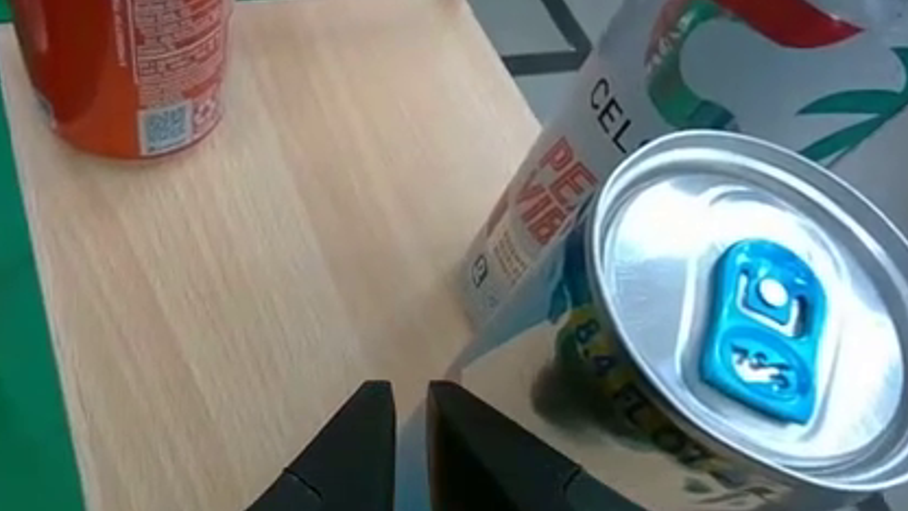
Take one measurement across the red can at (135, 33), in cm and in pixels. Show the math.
Real size ≈ 5.8 cm
Edges: (18, 33), (225, 33)
Size in pixels = 225 − 18 = 207 px
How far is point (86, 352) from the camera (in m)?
0.21
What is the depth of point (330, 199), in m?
0.25
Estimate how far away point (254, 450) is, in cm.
20.1
